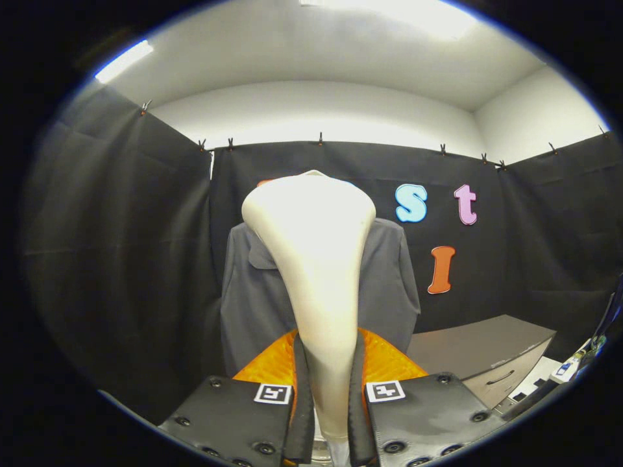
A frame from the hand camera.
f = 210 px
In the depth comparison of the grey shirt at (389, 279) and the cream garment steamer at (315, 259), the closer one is the cream garment steamer.
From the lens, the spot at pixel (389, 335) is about 39.2 cm away.
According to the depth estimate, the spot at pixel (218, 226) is 113.6 cm from the camera.
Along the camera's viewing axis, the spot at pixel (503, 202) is 102.7 cm out.
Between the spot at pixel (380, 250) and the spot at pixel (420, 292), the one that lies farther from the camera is the spot at pixel (420, 292).
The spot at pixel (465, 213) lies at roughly 105.0 cm from the camera.
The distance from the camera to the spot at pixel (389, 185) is 110.7 cm.
